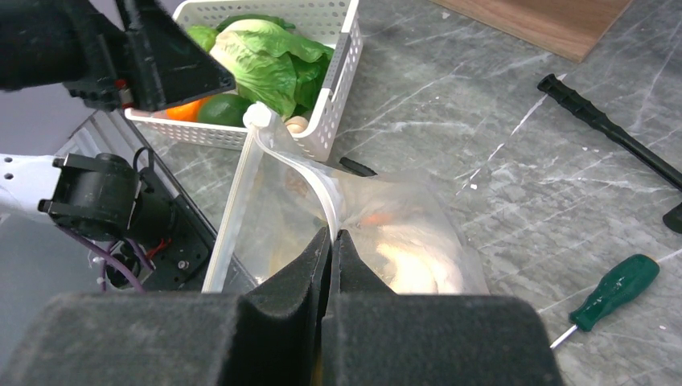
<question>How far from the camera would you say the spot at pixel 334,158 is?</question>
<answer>It's roughly 45.2 cm from the lens.</answer>
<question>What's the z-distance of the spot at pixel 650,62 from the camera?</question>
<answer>It's roughly 38.4 cm from the lens.</answer>
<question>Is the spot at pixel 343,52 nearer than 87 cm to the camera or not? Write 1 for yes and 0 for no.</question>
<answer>1</answer>
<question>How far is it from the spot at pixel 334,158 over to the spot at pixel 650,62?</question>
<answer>Roughly 37.3 cm.</answer>
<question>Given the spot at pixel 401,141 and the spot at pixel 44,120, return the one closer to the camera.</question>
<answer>That would be the spot at pixel 401,141.</answer>
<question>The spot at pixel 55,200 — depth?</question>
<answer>34.1 cm from the camera.</answer>
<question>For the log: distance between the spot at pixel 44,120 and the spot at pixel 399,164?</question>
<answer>Somewhere around 59.6 cm.</answer>
